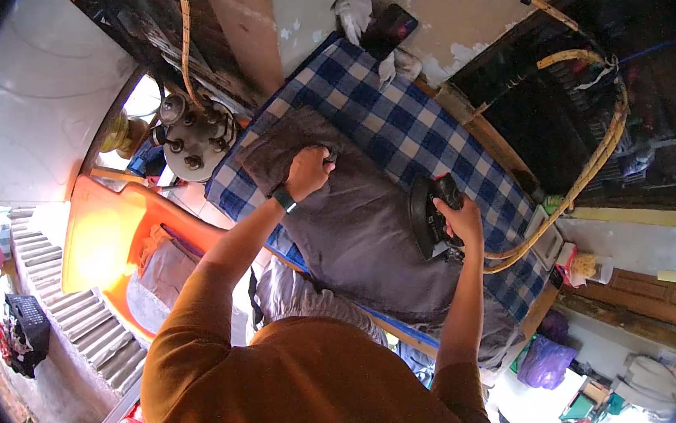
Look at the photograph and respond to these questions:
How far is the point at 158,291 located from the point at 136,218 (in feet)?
0.91

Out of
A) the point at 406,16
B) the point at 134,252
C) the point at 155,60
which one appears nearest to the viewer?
the point at 406,16

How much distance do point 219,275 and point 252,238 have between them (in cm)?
7.8

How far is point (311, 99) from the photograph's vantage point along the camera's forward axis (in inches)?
20.37

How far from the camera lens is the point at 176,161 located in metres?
0.69

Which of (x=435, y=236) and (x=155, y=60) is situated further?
(x=155, y=60)

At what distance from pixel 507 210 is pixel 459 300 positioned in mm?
366

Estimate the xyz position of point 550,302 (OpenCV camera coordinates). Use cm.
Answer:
(78.8, 33.5, 64.3)

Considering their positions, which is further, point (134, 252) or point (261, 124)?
point (134, 252)

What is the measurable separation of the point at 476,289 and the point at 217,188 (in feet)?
1.86

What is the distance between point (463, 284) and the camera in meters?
0.40

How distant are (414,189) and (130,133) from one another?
134.6 centimetres

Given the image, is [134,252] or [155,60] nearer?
[155,60]

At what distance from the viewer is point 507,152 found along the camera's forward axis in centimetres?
60.9

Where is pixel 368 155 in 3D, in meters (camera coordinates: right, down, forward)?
(0.067, -0.124, 0.545)

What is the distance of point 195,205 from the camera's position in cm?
117.8

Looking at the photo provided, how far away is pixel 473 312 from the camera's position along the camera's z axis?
369 millimetres

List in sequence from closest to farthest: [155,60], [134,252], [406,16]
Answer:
[406,16] → [155,60] → [134,252]

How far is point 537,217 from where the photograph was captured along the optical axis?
60.0 centimetres

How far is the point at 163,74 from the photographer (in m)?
0.64

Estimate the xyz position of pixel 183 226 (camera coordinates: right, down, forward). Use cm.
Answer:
(-56.7, 5.5, 80.7)

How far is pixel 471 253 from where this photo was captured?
1.351 ft

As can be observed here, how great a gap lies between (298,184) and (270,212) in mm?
69
